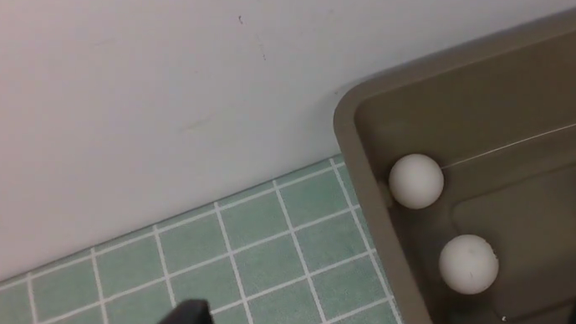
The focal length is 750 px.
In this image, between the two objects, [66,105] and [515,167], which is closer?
[66,105]

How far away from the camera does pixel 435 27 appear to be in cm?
52.1

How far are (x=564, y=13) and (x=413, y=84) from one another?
0.483 ft

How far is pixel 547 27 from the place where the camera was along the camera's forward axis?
50.8 cm

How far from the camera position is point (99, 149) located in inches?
19.90

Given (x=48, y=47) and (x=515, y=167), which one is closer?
(x=48, y=47)

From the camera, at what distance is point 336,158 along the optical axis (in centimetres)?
58.9

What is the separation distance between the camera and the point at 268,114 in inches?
20.98

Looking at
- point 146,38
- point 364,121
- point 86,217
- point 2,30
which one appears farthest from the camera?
point 86,217

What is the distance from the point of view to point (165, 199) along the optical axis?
1.868 ft

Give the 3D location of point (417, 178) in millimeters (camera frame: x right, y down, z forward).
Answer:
(92, 12, 528)

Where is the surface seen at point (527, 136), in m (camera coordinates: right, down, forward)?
(0.184, -0.019, 0.565)

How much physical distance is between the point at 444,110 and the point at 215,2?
0.604ft

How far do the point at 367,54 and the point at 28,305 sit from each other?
0.301m

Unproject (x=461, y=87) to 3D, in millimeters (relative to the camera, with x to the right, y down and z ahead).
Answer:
(121, -52, 516)

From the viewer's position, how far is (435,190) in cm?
53.1

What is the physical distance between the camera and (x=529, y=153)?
55.8 centimetres

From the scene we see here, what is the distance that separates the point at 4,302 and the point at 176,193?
0.144 metres

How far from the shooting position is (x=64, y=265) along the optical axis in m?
0.579

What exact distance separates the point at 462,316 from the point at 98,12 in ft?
0.969

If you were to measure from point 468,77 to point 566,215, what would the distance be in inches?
4.84

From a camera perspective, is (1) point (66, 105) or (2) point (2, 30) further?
(1) point (66, 105)

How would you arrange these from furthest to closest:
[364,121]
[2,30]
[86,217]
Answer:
[86,217], [364,121], [2,30]
